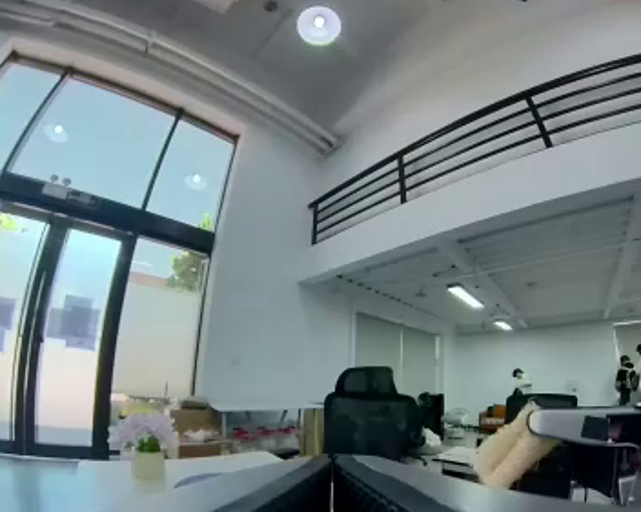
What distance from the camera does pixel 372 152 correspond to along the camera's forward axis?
3.81m

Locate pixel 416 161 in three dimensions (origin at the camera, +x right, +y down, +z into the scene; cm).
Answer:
(107.1, -111.0, 308.0)

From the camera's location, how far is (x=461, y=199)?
232.1 cm

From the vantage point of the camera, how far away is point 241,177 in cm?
371.0

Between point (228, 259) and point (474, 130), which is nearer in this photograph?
point (474, 130)

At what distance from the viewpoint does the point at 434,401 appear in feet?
14.79

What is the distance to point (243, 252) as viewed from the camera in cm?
336.9

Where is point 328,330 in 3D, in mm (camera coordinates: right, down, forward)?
(116, 1065, 3829)

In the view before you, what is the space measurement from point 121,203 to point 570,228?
476.3 cm

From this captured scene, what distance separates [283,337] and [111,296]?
6.588 feet

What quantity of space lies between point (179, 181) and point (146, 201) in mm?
540

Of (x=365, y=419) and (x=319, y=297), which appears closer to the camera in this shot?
(x=365, y=419)

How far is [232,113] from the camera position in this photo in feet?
12.61

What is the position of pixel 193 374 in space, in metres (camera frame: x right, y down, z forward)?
(-1.433, 1.266, 2.707)

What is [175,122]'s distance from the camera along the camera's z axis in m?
3.49

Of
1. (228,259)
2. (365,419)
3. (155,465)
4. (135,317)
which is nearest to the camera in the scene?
(155,465)

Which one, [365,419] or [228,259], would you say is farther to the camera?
[228,259]

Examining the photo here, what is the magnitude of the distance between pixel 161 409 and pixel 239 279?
1.68 meters

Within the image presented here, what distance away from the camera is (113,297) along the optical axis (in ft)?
8.03

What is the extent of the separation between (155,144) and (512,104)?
4.04 metres

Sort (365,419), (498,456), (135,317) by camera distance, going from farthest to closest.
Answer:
1. (135,317)
2. (365,419)
3. (498,456)

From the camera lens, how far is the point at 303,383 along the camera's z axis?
10.745ft

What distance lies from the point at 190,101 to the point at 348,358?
4292mm
